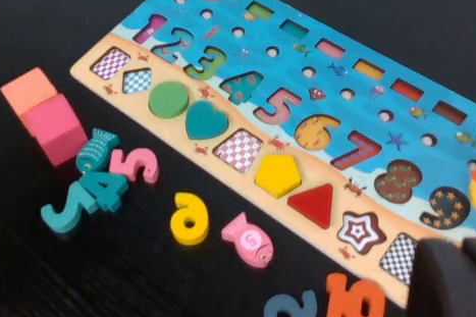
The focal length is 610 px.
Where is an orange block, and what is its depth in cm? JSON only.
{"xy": [32, 88], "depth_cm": 50.2}
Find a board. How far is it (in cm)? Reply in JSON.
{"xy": [321, 111], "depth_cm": 51.8}
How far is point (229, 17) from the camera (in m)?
0.582
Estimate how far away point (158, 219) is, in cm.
47.7
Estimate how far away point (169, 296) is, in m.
0.445
